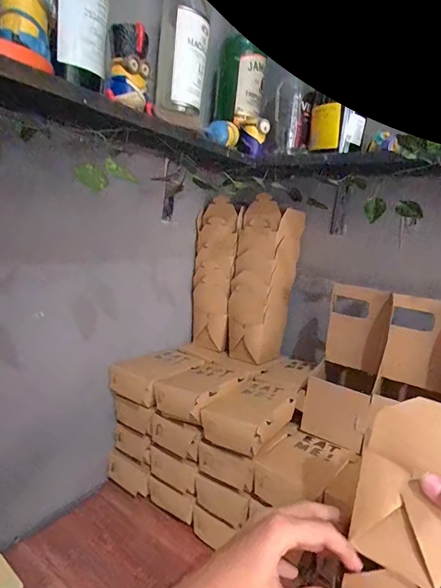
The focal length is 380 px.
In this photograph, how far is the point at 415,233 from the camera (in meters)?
0.646

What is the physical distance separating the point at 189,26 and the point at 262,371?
1.804 feet

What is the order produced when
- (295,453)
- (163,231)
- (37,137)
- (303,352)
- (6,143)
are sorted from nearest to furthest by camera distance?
(6,143) < (37,137) < (295,453) < (163,231) < (303,352)

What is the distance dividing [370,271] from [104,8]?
0.565 meters

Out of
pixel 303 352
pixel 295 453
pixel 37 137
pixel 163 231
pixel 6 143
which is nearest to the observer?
pixel 6 143

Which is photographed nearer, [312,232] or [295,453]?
[295,453]

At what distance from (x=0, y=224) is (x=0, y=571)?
418 mm

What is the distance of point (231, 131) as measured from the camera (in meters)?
0.599

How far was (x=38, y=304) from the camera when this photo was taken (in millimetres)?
504

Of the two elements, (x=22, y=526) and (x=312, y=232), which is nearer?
(x=22, y=526)

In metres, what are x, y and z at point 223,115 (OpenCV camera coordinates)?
(0.006, -0.343, 0.728)

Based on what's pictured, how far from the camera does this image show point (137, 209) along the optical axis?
2.002ft

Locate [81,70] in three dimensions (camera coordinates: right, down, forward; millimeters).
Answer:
(-151, -244, 413)

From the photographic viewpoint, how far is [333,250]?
71.5 centimetres

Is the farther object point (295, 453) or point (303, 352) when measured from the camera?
point (303, 352)

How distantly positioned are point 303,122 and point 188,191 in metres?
0.226

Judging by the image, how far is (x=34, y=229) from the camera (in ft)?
1.502

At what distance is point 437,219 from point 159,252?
0.475 metres

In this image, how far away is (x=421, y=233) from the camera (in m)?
0.641

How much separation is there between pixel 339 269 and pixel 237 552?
0.536 metres

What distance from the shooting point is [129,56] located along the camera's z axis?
15.70 inches

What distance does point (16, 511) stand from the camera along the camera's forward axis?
1.784 feet

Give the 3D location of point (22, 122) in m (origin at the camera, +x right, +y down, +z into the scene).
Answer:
(-0.189, -0.164, 0.362)
